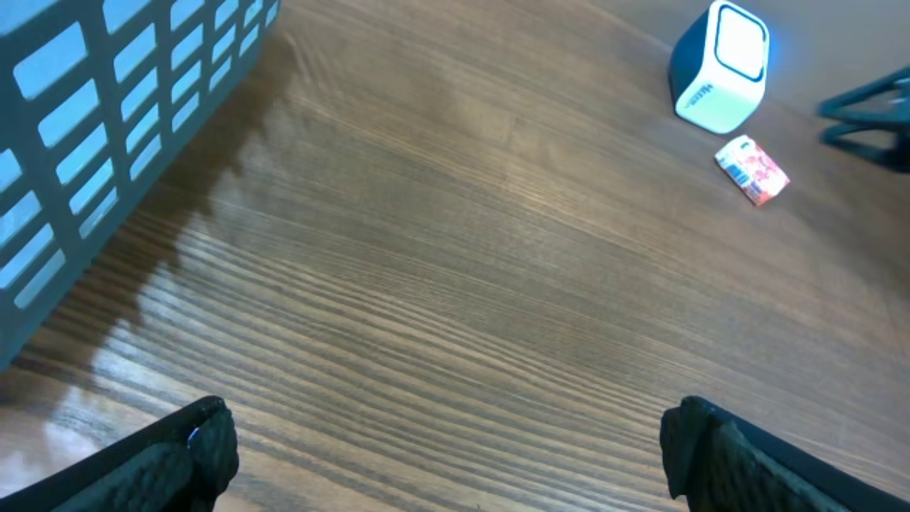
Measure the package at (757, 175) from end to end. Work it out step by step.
Real size ≈ 7.6 cm
Opposite edges: (727, 143), (775, 194)
Size in the image = √((775 - 727)² + (194 - 143)²) = 70 px
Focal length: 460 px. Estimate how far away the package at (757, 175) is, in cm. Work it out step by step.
Depth = focal length · real size / size in the image = 460 · 7.6 / 70 = 49.9 cm
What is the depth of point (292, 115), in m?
0.338
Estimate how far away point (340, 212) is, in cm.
31.4
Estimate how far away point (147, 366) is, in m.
0.231
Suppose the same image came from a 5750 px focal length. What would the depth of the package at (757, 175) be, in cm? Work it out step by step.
Depth = focal length · real size / size in the image = 5750 · 7.6 / 70 = 624.3 cm
